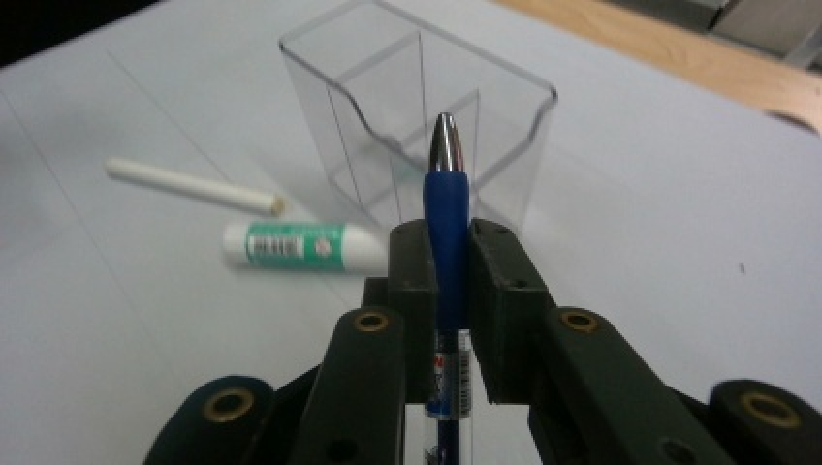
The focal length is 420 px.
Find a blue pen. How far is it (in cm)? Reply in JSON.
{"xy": [446, 181], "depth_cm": 9.3}
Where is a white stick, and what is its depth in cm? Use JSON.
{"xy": [254, 200], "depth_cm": 27.4}
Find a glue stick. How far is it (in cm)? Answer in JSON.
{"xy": [272, 245], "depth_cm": 23.7}
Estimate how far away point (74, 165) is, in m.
0.32
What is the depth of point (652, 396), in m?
0.05
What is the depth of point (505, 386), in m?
0.07
